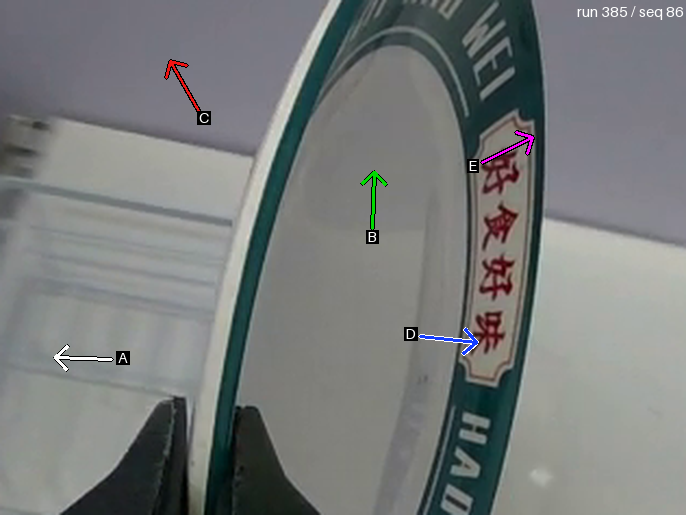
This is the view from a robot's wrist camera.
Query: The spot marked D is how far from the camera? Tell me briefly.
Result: Roughly 265 mm.
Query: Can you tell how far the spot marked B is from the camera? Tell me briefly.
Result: Approximately 206 mm.
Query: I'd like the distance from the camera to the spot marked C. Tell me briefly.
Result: Maybe 629 mm.
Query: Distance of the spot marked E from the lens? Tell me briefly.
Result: About 251 mm.
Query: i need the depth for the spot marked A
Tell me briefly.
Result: 580 mm or so.
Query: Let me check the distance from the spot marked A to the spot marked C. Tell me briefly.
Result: Close to 232 mm.
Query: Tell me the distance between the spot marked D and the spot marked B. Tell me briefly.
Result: About 82 mm apart.
